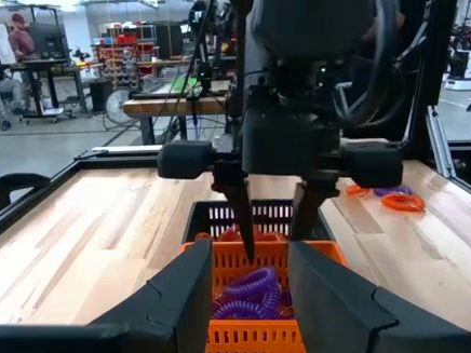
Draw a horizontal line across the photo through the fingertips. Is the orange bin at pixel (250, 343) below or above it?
below
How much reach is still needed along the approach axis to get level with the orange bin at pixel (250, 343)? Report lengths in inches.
4.6
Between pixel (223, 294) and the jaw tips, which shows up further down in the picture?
pixel (223, 294)
